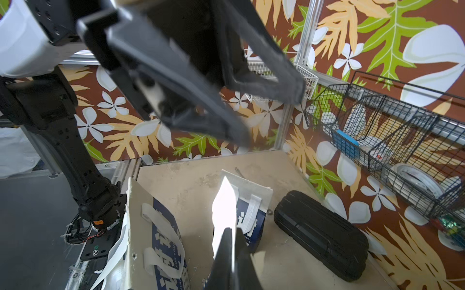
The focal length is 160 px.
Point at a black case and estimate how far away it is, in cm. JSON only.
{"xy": [325, 234], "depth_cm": 46.5}
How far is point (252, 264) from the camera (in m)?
0.07
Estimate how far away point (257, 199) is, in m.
0.37
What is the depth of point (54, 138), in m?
0.33
